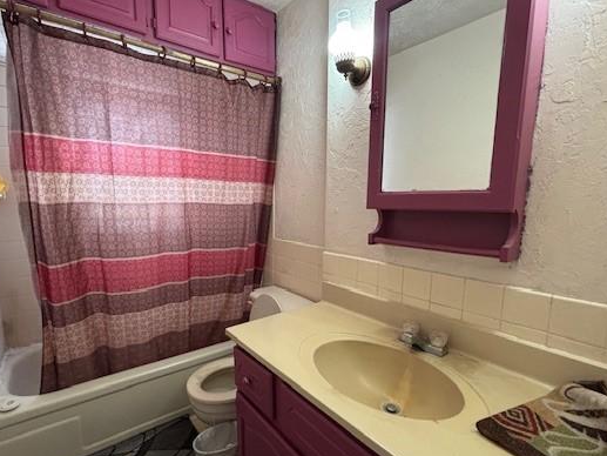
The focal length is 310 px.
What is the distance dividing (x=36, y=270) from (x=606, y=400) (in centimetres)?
190

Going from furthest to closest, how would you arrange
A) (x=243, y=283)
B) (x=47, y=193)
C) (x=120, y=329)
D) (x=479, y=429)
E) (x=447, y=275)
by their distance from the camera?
1. (x=243, y=283)
2. (x=120, y=329)
3. (x=47, y=193)
4. (x=447, y=275)
5. (x=479, y=429)

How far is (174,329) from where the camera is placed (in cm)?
168

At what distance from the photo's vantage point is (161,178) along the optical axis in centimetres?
154

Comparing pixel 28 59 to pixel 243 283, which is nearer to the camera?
pixel 28 59

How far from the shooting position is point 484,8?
0.93 m

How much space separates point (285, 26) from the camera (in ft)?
5.81

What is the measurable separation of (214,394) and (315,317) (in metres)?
0.65

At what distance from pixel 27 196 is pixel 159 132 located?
0.63 meters

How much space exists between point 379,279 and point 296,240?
25.5 inches

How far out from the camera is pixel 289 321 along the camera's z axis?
1230mm

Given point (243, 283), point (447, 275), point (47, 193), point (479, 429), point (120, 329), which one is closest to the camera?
point (479, 429)

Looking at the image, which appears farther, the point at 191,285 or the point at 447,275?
the point at 191,285

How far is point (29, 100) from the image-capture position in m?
1.18

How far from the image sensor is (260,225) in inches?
76.2

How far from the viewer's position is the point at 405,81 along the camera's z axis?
112 cm

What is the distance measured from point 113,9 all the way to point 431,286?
1709mm

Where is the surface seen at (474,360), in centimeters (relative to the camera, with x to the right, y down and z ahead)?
(53, 41, 97)

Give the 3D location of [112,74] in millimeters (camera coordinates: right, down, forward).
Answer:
(-871, -690, 1362)

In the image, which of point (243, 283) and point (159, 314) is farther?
point (243, 283)

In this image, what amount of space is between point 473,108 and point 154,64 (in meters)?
1.39

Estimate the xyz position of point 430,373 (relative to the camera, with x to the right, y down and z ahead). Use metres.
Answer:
(0.38, 0.45, 0.94)

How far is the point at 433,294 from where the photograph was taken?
42.7 inches
